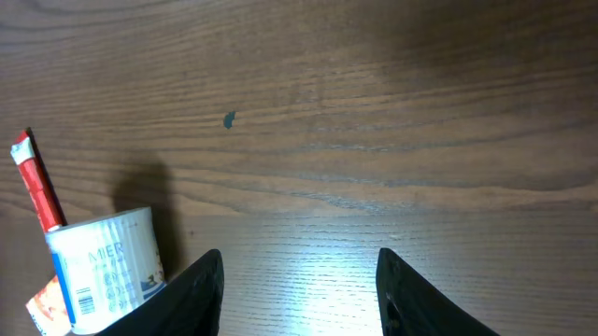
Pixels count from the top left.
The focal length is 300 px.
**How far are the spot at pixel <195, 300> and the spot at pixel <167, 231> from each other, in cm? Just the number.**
23.2

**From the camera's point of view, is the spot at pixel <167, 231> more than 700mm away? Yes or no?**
no

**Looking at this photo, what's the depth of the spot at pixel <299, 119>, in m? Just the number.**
0.243

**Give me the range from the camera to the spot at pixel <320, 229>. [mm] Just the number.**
243

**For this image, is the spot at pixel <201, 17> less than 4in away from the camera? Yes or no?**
no

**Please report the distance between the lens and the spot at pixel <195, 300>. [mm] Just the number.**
82

